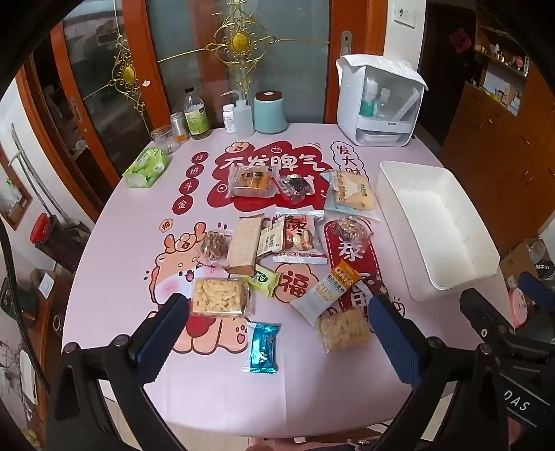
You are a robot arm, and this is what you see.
If I'm looking through this camera, how far away is the spot at pixel (104, 144)? Roughly is fine. -> 0.73 m
Estimate depth: the spot at pixel (352, 150). Roughly is fine. -> 0.61 m
what is distance of the spot at pixel (419, 383) to the camera
Roughly is fine. -> 0.05 m
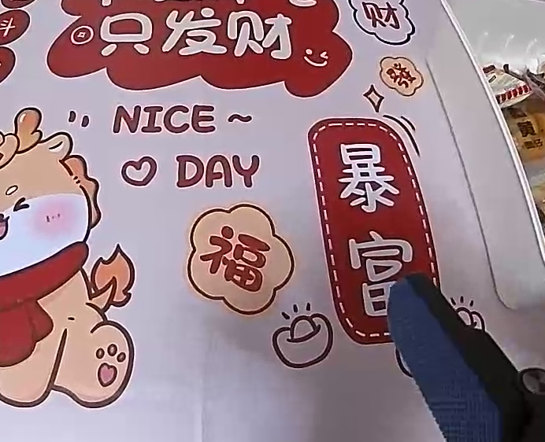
If I'm looking through this camera, how far away is the spot at pixel (138, 152)? Roughly is fine. -> 0.41 m
Estimate depth: the spot at pixel (198, 74). Roughly is fine. -> 0.46 m
what is distance of the spot at pixel (89, 16) to the camera
Roughly is fine. -> 0.48 m
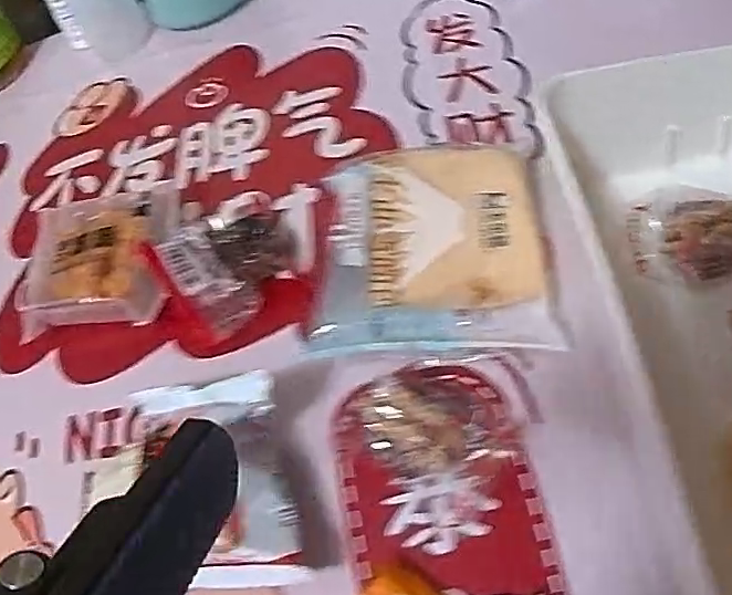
If I'm looking through this camera, how far away is the spot at pixel (136, 553)? Roughly is fine. -> 0.09 m
Estimate depth: the spot at pixel (505, 488). Roughly is fine. -> 0.32 m
what is distance of the spot at pixel (667, 298) to the camera
Roughly is fine. -> 0.35 m
